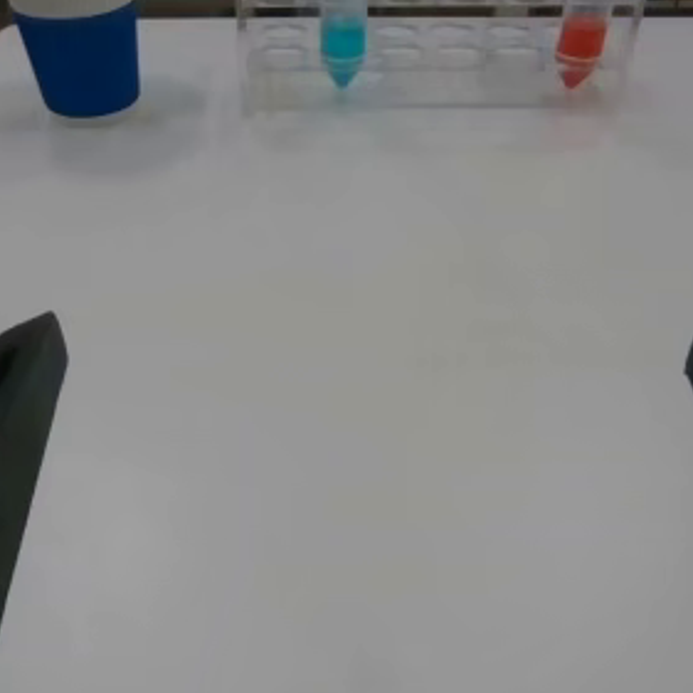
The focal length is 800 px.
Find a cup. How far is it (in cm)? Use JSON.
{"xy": [90, 70], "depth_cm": 46.1}
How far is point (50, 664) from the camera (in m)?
0.24
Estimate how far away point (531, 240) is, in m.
0.40
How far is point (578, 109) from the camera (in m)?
0.51
